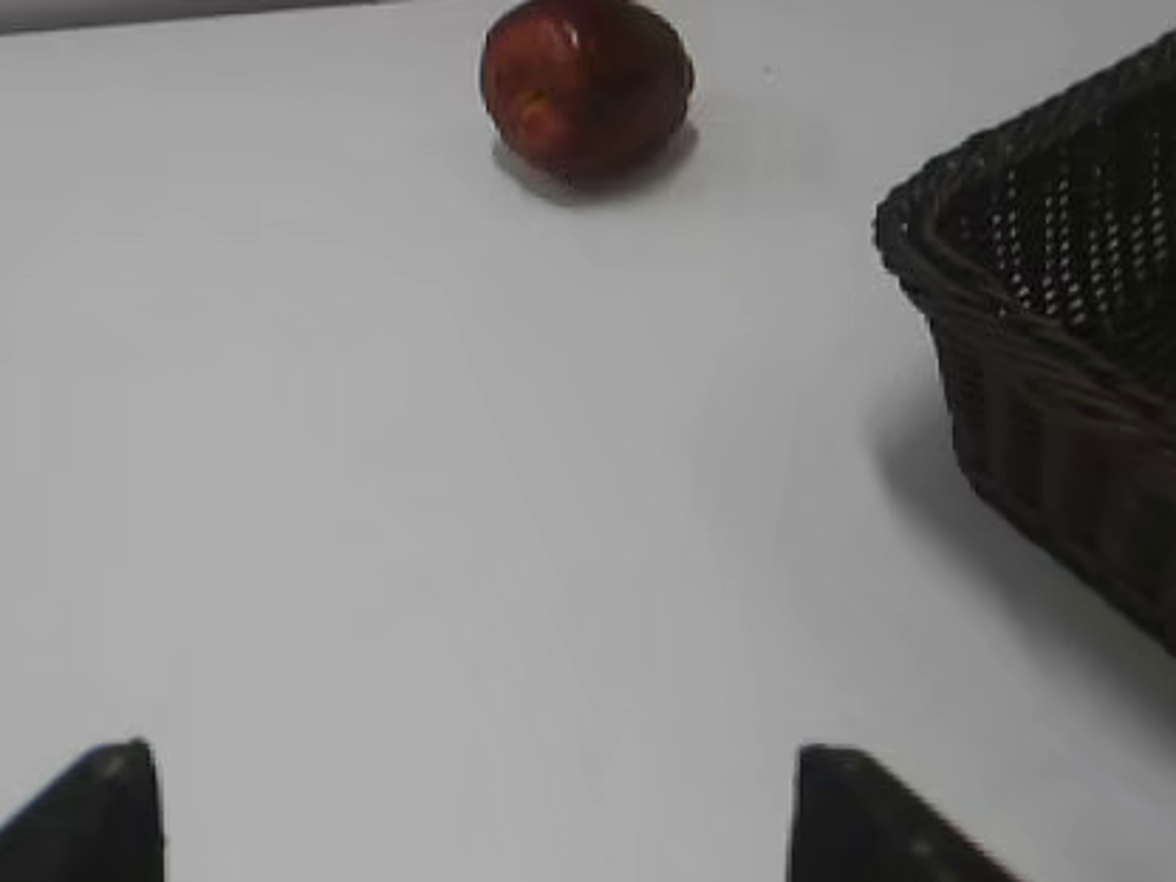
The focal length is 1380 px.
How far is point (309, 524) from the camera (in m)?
0.47
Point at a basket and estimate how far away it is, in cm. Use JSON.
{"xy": [1120, 448], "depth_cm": 33.8}
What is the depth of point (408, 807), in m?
0.40
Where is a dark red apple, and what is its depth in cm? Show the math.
Pixel: (586, 83)
Endpoints: (495, 130), (680, 38)
Size in the image = √((680 − 495)² + (130 − 38)²) = 207 px
Real size ≈ 8.3 cm
Distance = focal length × real size / size in the image = 1380 × 8.3 / 207 = 55.3 cm
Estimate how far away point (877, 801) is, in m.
0.11
